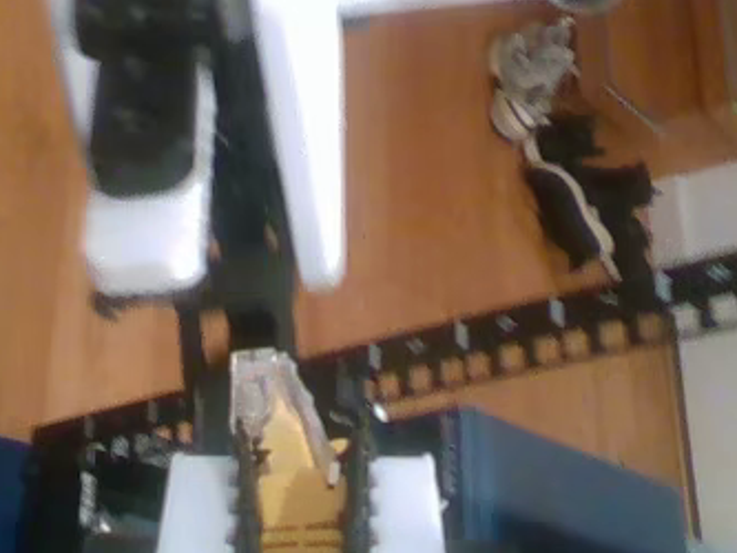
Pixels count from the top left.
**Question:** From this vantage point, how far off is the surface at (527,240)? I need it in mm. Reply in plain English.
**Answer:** The camera is separated from the surface at (527,240) by 3578 millimeters.

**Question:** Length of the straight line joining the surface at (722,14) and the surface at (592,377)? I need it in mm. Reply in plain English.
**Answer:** The surface at (592,377) lies at a distance from the surface at (722,14) of about 1214 millimeters.

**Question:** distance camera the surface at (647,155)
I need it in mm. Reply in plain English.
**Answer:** The surface at (647,155) has a depth from the camera of 4053 millimeters.

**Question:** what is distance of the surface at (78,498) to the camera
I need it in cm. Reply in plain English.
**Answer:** Seen from the camera, the surface at (78,498) lies at a depth of 69.6 centimeters.

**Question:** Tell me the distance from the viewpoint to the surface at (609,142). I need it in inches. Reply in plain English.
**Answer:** In this image, the depth of the surface at (609,142) is roughly 157.9 inches.

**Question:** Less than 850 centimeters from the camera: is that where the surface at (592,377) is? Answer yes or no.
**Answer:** yes

